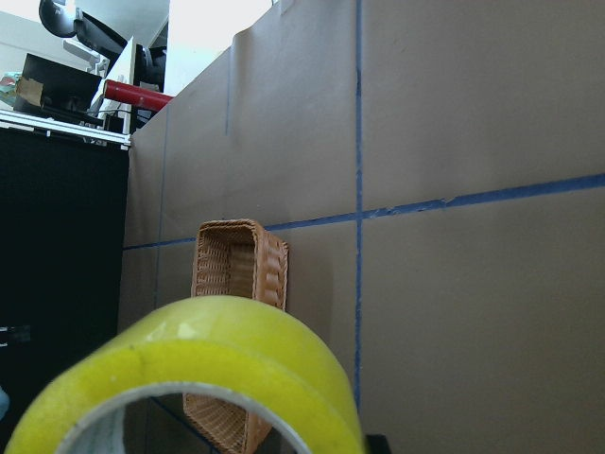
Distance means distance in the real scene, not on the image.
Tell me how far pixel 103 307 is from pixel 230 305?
1522 millimetres

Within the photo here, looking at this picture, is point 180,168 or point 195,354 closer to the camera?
point 195,354

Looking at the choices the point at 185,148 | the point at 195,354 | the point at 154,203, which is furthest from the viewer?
the point at 154,203

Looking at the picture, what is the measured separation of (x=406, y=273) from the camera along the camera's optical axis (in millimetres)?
476

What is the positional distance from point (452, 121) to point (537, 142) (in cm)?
9.4

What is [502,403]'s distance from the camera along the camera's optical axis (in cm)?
37.5

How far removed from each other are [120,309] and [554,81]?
1.449 metres

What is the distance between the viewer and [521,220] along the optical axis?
37.7 centimetres

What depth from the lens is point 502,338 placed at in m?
0.381

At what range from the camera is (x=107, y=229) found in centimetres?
151.3

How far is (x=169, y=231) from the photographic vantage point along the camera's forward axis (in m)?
1.139

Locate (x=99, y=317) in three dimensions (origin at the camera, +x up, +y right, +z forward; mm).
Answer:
(-310, -690, 1479)

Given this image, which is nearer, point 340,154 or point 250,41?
point 340,154

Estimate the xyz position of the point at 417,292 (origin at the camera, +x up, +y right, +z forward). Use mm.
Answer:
(-71, 120, 461)

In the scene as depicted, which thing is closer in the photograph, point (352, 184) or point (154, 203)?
point (352, 184)

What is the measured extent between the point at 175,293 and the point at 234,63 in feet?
1.810

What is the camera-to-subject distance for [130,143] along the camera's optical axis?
61.50 inches

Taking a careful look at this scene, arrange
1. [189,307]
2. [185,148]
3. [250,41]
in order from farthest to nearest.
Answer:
[185,148], [250,41], [189,307]

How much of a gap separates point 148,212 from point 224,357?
1282 mm

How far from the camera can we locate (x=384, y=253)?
0.505m

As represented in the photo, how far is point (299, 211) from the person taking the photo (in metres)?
0.658

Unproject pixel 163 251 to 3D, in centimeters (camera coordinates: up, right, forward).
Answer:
(-6.8, -37.6, 116.8)

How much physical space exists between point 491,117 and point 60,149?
143.6 centimetres
